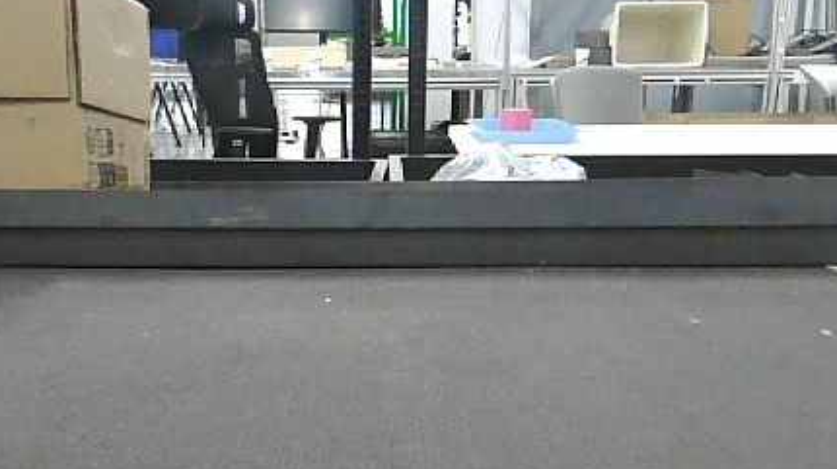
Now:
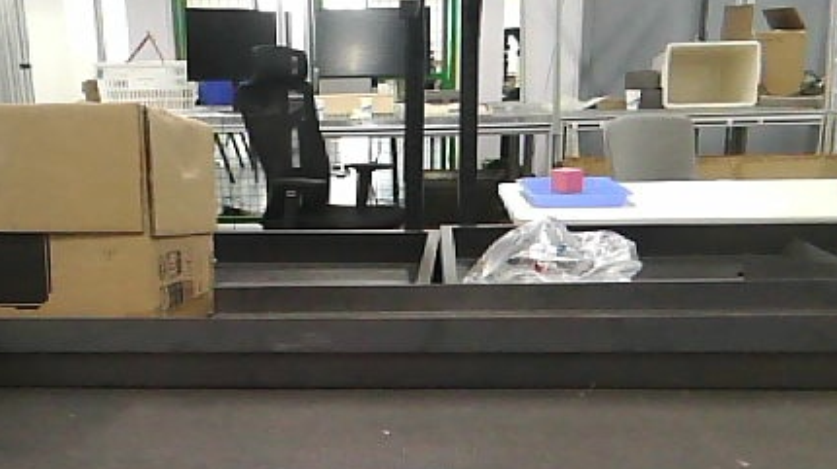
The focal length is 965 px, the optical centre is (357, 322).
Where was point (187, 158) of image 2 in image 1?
[119, 33]
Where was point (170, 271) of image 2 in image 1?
[100, 149]
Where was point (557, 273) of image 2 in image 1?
hidden
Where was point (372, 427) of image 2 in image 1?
[313, 296]
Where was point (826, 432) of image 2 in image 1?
[777, 298]
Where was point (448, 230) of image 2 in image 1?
[396, 159]
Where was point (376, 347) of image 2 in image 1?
[318, 222]
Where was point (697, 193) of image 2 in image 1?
[645, 134]
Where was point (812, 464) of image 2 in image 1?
[764, 320]
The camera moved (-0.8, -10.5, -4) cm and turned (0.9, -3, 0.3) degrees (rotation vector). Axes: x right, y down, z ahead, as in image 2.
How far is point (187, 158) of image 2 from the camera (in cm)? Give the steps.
Same point in image 1: (119, 33)
Lens distortion: small
Corrected for the turn = (119, 33) rotated by (-0.9, 3, -0.3) degrees = (171, 54)
Disparity in y = 54 - 158 = -104 px
Pixels from centre = 54 - 322 = -268 px
Depth = (focal length * move down - pixels from centre * move ahead) / disparity = (965 * (-10.5) - (-268) * (-4)) / (-104) = (-10132.5 - 1072) / (-104) = -11204.5 / (-104) = 107.7 cm
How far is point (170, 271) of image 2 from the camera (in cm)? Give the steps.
Same point in image 1: (100, 149)
Lens distortion: small
Corrected for the turn = (100, 149) rotated by (-0.9, 3, -0.3) degrees = (153, 168)
Disparity in y = 168 - 271 = -103 px
Pixels from centre = 168 - 322 = -154 px
Depth = (focal length * move down - pixels from centre * move ahead) / disparity = (965 * (-10.5) - (-154) * (-4)) / (-103) = (-10132.5 - 616) / (-103) = -10748.5 / (-103) = 104.4 cm
